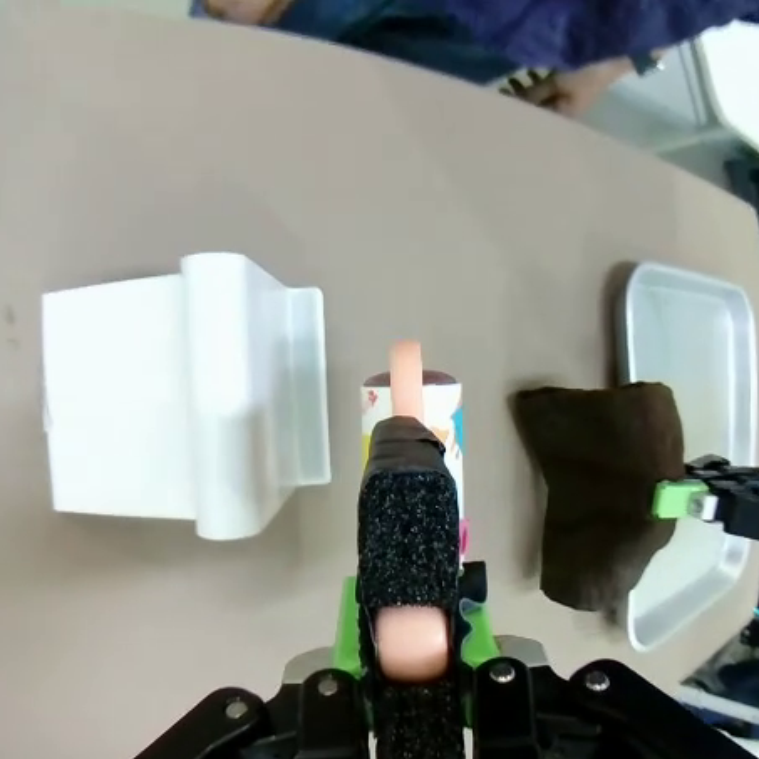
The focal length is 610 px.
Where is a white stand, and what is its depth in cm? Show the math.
Position in the image: (185, 377)
Edge pixels: (180, 274), (191, 519)
Size in the image = √((191 - 180)² + (519 - 274)²) = 245 px
Physical size ≈ 10.4 cm
Distance from the camera = focal length · physical size / size in the image = 610 · 10.4 / 245 = 25.9 cm
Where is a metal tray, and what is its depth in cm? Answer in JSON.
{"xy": [684, 322], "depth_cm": 54.3}
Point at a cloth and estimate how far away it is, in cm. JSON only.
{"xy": [602, 444], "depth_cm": 38.2}
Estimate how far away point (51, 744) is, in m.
0.272
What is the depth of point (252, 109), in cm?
31.2
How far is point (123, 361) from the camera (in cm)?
25.7
